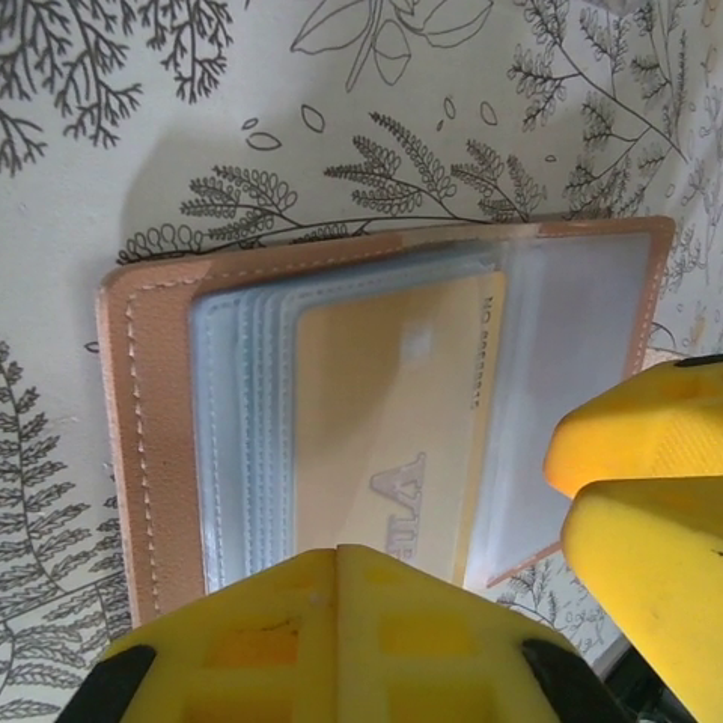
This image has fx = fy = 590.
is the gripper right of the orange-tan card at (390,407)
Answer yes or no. no
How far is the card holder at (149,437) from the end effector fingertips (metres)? 0.037 m
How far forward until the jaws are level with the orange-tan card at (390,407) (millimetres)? 28 mm
